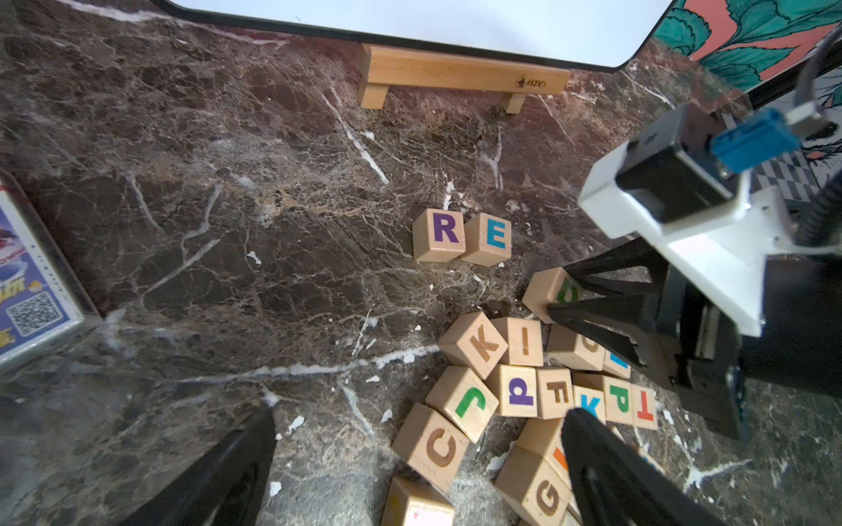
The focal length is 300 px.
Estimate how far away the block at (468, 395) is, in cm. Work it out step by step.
Physical span ≈ 3.0 cm
Edge pixels: (449, 419), (481, 381)
Apparent span = √((481 − 449)² + (419 − 381)²) = 50 px
Depth = focal length × physical span ÷ apparent span = 300 × 3.0 ÷ 50 = 18.0 cm
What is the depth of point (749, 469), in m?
0.306
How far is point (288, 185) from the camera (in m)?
0.205
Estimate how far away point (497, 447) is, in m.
0.212
